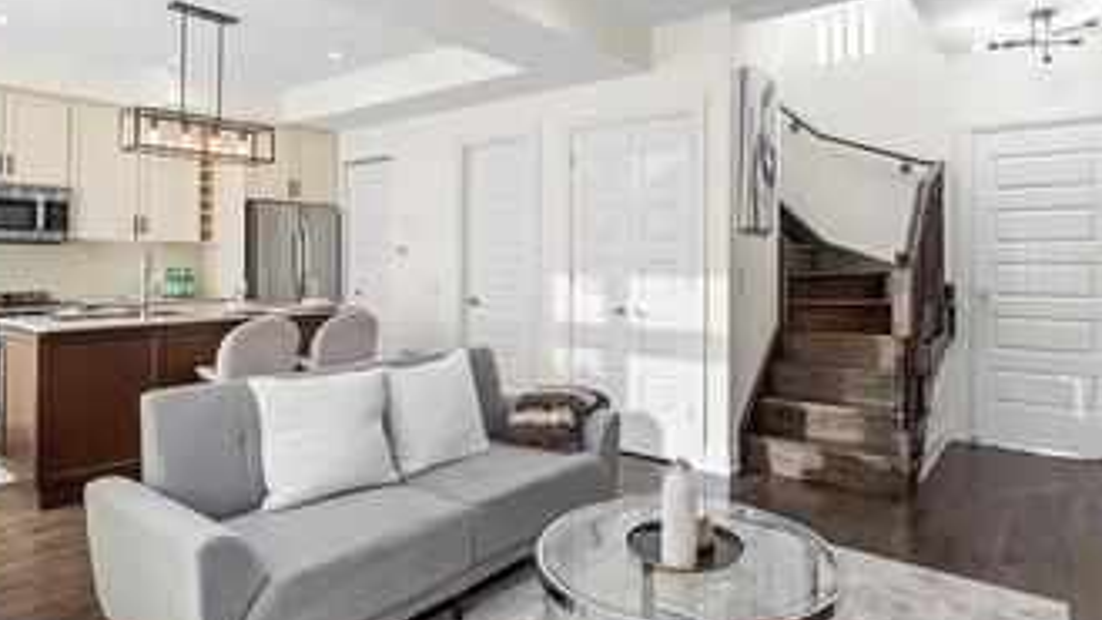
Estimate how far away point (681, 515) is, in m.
1.855
